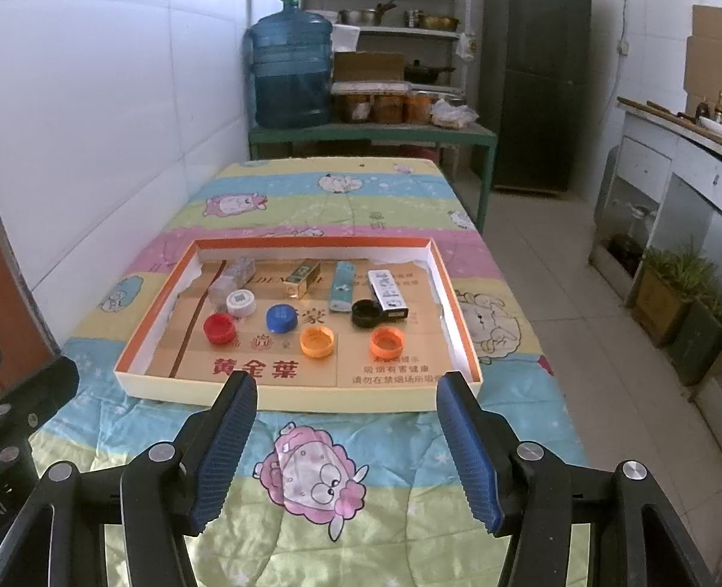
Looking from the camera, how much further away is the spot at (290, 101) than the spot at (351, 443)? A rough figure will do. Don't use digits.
Eight hundred thirteen millimetres.
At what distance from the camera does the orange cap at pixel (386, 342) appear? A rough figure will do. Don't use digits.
Three hundred thirty-nine millimetres.
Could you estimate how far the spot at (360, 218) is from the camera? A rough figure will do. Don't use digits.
Five hundred sixty-three millimetres.
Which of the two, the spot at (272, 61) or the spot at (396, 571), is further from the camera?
The spot at (272, 61).
